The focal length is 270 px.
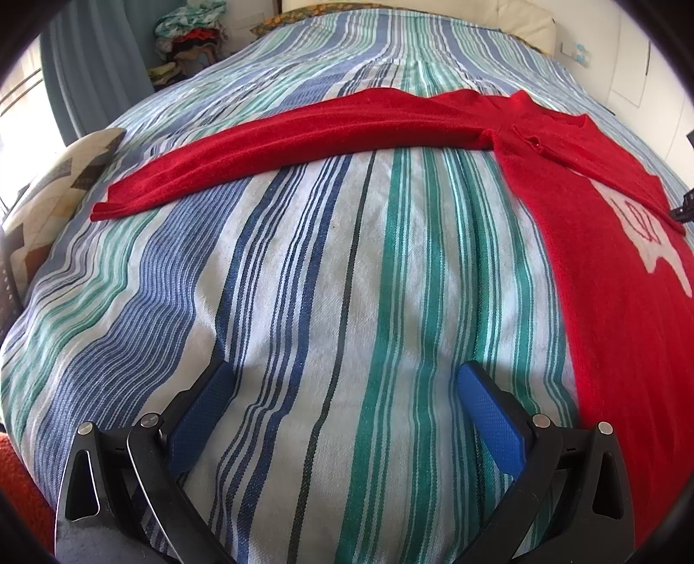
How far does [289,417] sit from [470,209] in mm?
130

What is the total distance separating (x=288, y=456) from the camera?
0.240ft

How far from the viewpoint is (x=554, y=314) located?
0.294 feet

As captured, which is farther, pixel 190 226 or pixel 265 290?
pixel 190 226

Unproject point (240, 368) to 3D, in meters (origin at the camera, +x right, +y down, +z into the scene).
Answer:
(-0.040, 0.032, 0.097)

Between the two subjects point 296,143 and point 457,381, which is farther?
point 296,143

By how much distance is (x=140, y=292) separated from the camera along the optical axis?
4.60 inches

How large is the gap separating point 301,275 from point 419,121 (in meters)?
0.146

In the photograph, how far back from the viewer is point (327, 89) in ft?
0.869

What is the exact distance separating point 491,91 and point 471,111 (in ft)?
0.553

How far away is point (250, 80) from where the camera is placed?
1.217 ft

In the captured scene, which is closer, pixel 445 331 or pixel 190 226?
pixel 445 331

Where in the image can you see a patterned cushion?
(57, 195)

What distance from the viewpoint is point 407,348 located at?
0.094 meters

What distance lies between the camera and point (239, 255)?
12.1cm

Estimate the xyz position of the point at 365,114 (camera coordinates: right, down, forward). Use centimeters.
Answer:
(1.8, -13.3, 17.8)

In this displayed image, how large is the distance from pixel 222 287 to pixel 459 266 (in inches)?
4.10

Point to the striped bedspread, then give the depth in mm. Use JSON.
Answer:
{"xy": [303, 303], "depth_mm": 105}

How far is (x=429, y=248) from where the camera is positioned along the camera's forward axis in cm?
11.5
